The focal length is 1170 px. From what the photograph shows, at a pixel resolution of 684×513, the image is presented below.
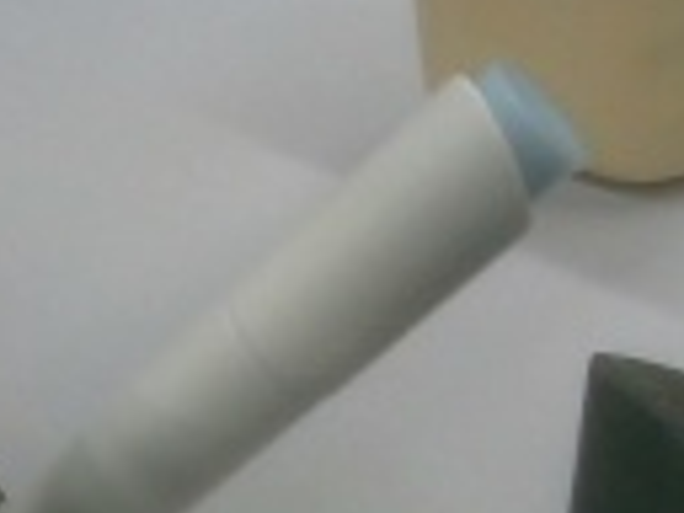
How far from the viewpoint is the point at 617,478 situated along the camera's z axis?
0.091 metres

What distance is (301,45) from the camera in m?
0.384

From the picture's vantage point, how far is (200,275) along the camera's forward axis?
29.3 centimetres

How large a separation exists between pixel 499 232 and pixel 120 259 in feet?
0.724

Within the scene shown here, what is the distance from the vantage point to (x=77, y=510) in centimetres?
10.7

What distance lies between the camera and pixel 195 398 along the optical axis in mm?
101

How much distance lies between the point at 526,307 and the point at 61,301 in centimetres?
11.3

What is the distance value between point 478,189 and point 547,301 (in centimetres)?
18.3

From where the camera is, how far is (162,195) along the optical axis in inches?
12.72

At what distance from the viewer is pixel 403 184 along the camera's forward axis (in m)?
0.093

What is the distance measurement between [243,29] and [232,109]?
52 mm

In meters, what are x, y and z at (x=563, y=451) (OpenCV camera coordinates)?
(0.042, 0.039, 0.234)

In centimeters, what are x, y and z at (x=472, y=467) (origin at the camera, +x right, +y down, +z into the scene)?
(2.5, 4.2, 23.3)

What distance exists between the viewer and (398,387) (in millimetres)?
253

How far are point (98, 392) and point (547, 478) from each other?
0.330ft

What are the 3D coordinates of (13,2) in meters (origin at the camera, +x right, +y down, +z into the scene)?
(-0.126, -0.097, 0.439)

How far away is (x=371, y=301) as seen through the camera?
95mm

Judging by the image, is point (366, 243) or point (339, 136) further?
point (339, 136)

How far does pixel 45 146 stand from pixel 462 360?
160 millimetres
